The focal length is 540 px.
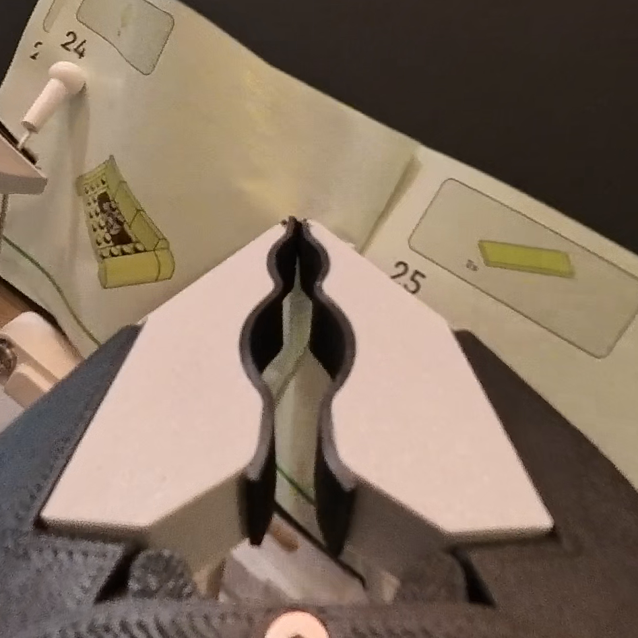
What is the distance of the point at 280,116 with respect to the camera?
14.5cm

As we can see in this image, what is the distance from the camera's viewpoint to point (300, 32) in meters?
0.141

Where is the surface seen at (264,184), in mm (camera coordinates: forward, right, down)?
(149, -16, -39)

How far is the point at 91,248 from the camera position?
16.5cm

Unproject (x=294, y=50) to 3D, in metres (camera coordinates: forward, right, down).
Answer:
(0.142, -0.007, -0.074)

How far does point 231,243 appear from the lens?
0.502 feet

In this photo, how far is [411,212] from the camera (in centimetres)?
13.9

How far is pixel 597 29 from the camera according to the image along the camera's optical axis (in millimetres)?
121

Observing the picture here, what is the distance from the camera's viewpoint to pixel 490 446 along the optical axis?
7.6 cm

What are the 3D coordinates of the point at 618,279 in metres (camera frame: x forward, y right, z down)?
(0.127, 0.069, -0.010)

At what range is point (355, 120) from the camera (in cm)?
14.0

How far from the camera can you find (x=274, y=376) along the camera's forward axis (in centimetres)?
15.2
